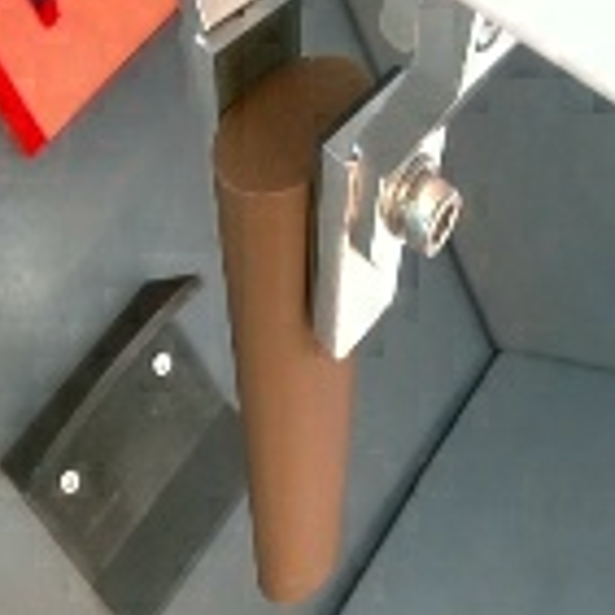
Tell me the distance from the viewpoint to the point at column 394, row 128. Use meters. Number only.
0.123
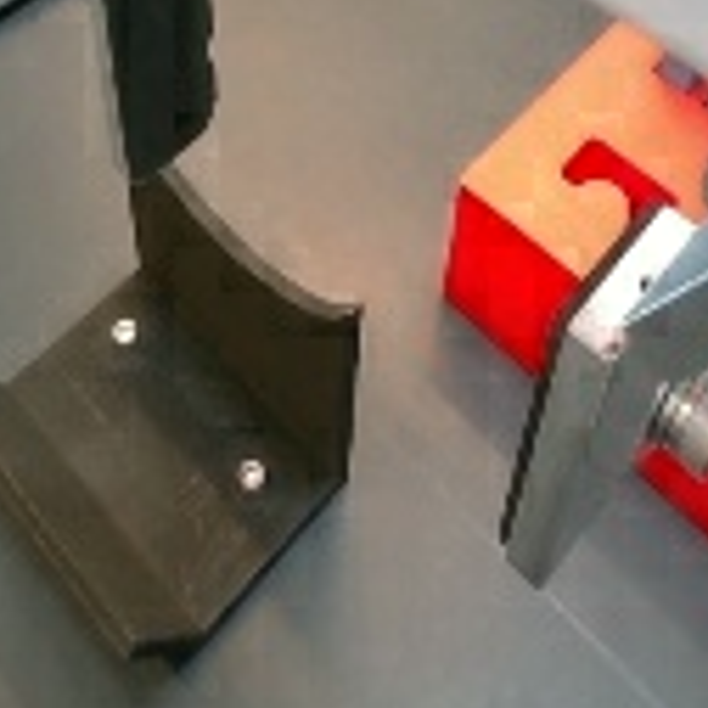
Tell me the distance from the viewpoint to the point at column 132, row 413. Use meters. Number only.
0.344
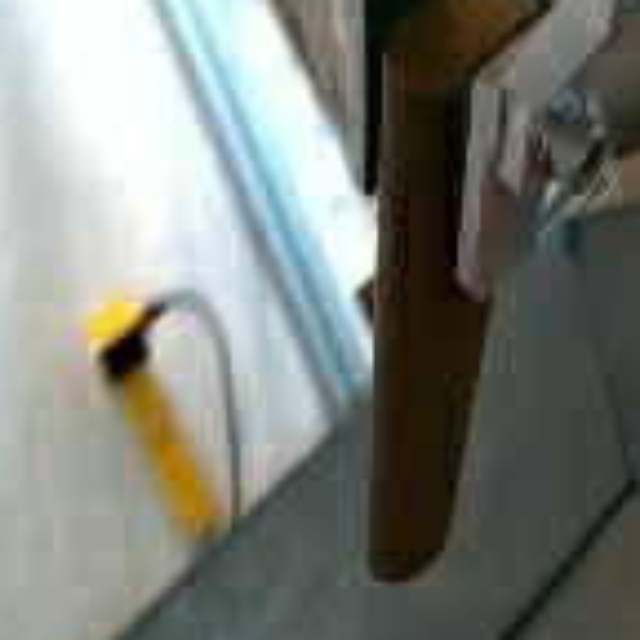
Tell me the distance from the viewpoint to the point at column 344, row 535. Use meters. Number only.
0.602
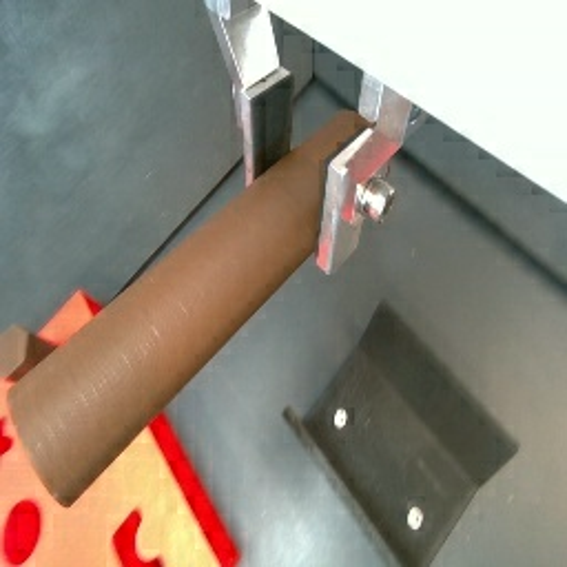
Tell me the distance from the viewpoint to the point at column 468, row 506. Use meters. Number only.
0.259
